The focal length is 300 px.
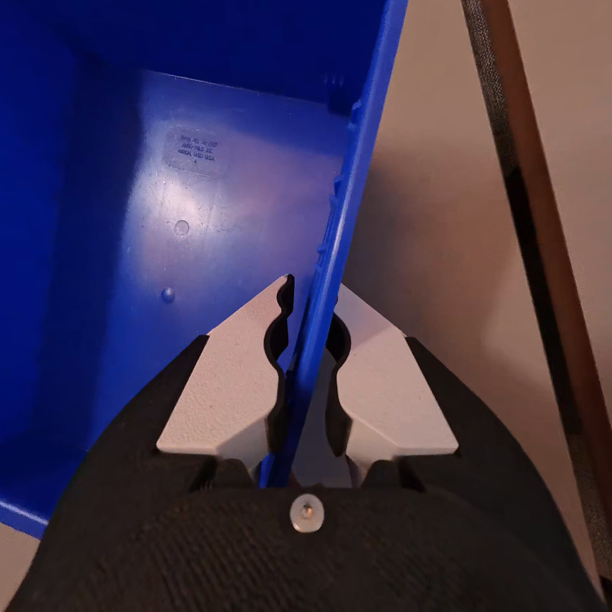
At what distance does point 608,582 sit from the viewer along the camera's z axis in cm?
16.1

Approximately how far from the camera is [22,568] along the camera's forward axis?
12.04 inches

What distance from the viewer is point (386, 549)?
46 mm

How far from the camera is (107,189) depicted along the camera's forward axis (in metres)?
0.206

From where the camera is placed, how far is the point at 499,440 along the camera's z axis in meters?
0.065

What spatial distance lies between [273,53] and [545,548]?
20.0 centimetres

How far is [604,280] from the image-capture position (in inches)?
6.34

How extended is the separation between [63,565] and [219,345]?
5.3 cm

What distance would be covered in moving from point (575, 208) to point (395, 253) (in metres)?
0.099

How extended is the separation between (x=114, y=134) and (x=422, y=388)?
0.246 metres

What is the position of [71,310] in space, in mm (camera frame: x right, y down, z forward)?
(-170, 3, 217)

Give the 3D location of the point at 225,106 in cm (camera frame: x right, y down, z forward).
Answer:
(-5.0, -12.4, 18.4)

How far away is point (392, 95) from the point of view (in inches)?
7.65

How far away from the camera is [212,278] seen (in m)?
0.195

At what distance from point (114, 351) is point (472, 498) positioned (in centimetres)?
23.3

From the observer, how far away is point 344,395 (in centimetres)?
7.5

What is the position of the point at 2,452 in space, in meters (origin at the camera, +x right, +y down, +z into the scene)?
(-0.209, 0.101, 0.207)

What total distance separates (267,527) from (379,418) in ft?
0.108
